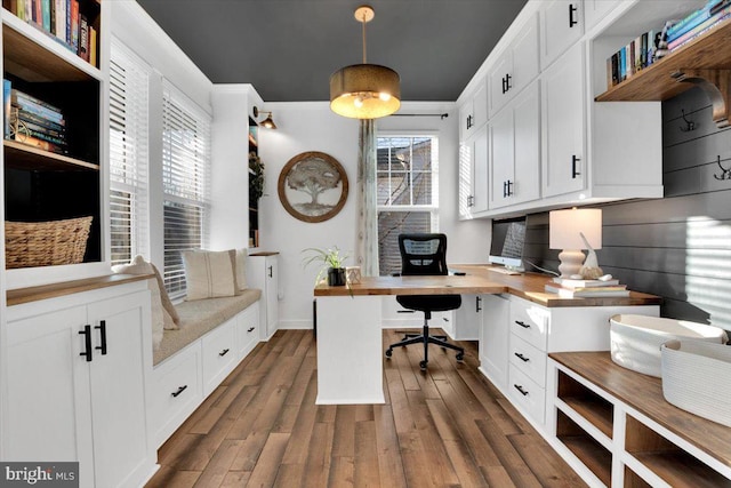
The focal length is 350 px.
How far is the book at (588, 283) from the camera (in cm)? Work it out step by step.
Edges: (554, 282), (618, 282)
Actual span ≈ 35.3 cm
Span in the image = 618 - 554 = 64 px
Distance = focal length × actual span / span in the image = 350 × 35.3 / 64 = 193.0 cm
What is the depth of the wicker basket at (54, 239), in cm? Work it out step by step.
Edges: (5, 245), (88, 240)
Actual span ≈ 31.6 cm
Span in the image = √((88 - 5)² + (245 - 240)²) = 83 px
Distance = focal length × actual span / span in the image = 350 × 31.6 / 83 = 133.3 cm
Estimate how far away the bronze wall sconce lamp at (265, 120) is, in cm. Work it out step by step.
Edges: (253, 107), (276, 129)
Actual span ≈ 35.5 cm
Span in the image = √((276 - 253)² + (129 - 107)²) = 32 px
Distance = focal length × actual span / span in the image = 350 × 35.5 / 32 = 388.3 cm
